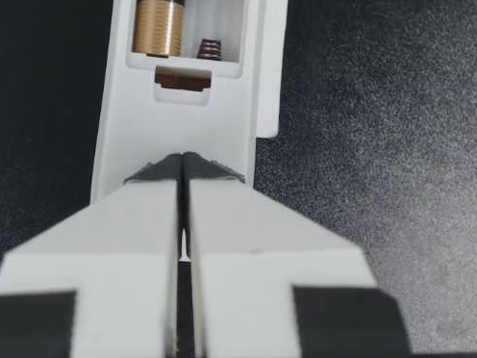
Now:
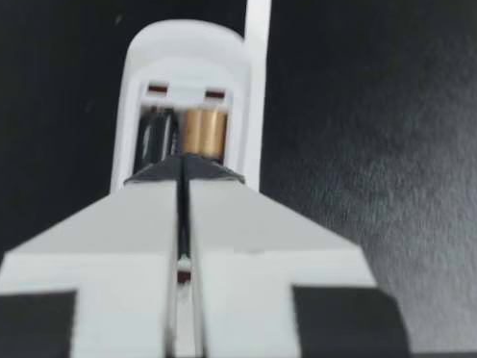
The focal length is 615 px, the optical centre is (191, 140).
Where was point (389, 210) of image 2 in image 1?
[438, 21]
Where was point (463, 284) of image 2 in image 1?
out of view
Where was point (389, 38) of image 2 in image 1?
out of view
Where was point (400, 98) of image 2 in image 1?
out of view
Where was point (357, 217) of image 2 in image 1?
[400, 28]
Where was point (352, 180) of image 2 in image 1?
out of view
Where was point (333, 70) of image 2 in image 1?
out of view
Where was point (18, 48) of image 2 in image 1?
out of view
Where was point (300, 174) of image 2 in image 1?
out of view
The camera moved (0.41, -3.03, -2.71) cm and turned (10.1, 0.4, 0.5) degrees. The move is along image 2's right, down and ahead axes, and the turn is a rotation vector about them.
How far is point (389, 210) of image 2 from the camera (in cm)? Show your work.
Match in image 1: (438, 21)
Lens distortion: small
Without the rotation = (438, 21) rotated by (-10.1, -0.4, -0.5) degrees = (428, 129)
Parallax in y = 129 - 210 = -81 px
Pixels from centre = 129 - 140 = -11 px
Depth = (focal length * move down - pixels from centre * move ahead) / parallax = (615 * (-3.03) - (-11) * (-2.71)) / (-81) = (-1863.45 - 29.81) / (-81) = -1893.26 / (-81) = 23.4 cm
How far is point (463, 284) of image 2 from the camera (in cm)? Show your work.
Match in image 1: out of view, so can't triangulate
Depth: about 22.6 cm
